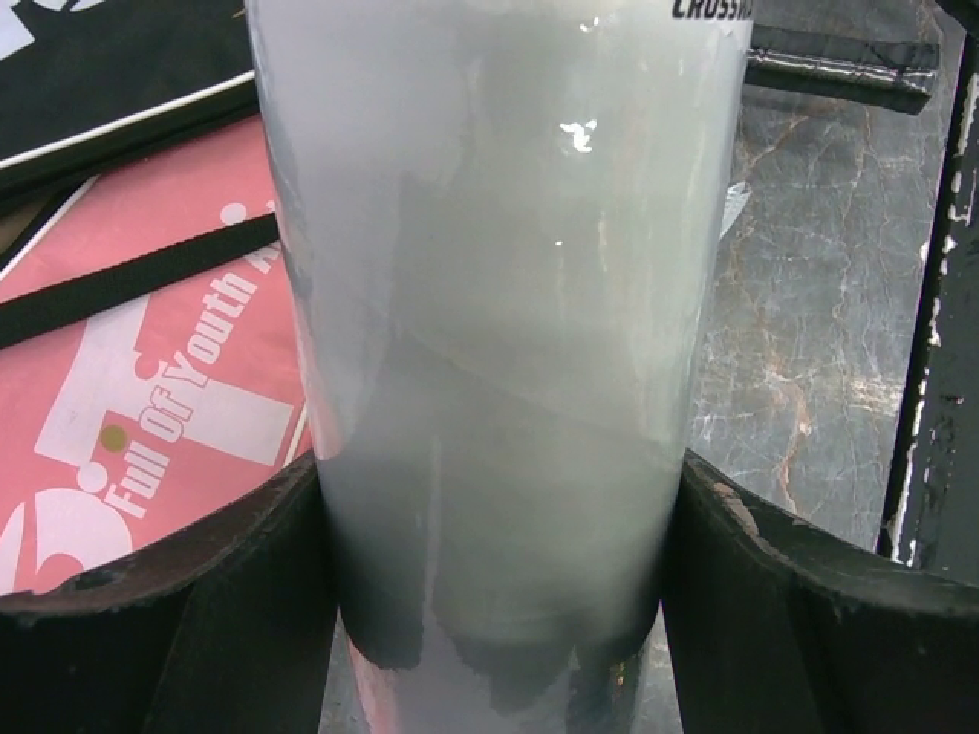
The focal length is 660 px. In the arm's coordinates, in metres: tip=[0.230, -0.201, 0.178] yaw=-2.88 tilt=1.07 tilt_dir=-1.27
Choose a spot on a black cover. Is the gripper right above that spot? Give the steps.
Black cover: at (97, 60)
Spot straight below the gripper: (502, 451)
Offset right in the picture ≈ -0.190 m
Offset up in the picture ≈ 0.182 m
Picture right, in the arm's axes = (cos(yaw), sin(yaw)) = (cos(-2.88), sin(-2.88)) = (-0.966, -0.259)
Picture up, in the arm's axes = (-sin(yaw), cos(yaw)) = (0.259, -0.966)
Move = offset right * picture right + offset up * picture up = -0.190 * (-0.966, -0.259) + 0.182 * (0.259, -0.966) = (0.231, -0.127) m
Target = tip + move = (0.230, -0.201) + (0.231, -0.127) = (0.461, -0.328) m
Length of the move = sqrt(0.231^2 + (-0.127)^2) = 0.264 m
Lined up (within 0.02 m)? 0.264 >= 0.02, so no
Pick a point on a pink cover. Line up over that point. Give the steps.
Pink cover: at (78, 442)
Spot straight below the gripper: (502, 451)
Offset right in the picture ≈ -0.190 m
Offset up in the picture ≈ 0.012 m
Picture right, in the arm's axes = (cos(yaw), sin(yaw)) = (cos(-2.88), sin(-2.88)) = (-0.966, -0.259)
Picture up, in the arm's axes = (-sin(yaw), cos(yaw)) = (0.259, -0.966)
Move = offset right * picture right + offset up * picture up = -0.190 * (-0.966, -0.259) + 0.012 * (0.259, -0.966) = (0.187, 0.038) m
Target = tip + move = (0.230, -0.201) + (0.187, 0.038) = (0.417, -0.163) m
Length of the move = sqrt(0.187^2 + 0.038^2) = 0.191 m
Already lined up (within 0.02 m)? 0.191 >= 0.02, so no
